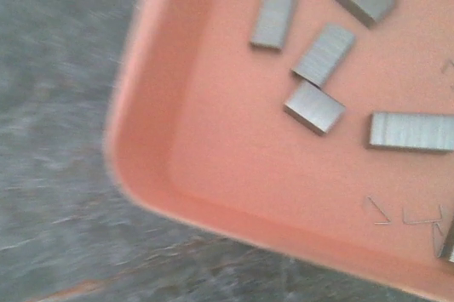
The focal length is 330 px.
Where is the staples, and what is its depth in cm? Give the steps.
Location: (326, 53)
Opposite edges: (306, 79), (343, 29)
Size in pixels = sqrt((343 - 306)**2 + (79 - 29)**2) = 62 px
True size ~ 2.3 cm
Depth = focal length * true size / size in pixels = 330 * 2.3 / 62 = 12.2 cm
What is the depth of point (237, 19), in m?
0.137
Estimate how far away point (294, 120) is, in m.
0.130
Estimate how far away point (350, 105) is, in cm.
12.5
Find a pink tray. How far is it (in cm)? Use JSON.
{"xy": [167, 179], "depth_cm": 13.7}
